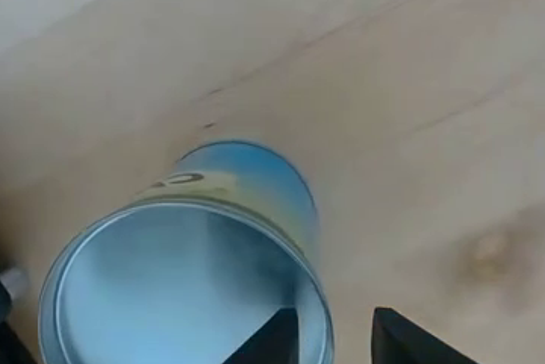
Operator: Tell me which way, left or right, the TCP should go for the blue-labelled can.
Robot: left
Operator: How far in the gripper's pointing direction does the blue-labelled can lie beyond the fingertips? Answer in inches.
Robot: 0.5 inches
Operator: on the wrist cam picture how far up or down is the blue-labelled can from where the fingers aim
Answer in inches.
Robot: 0.3 inches up
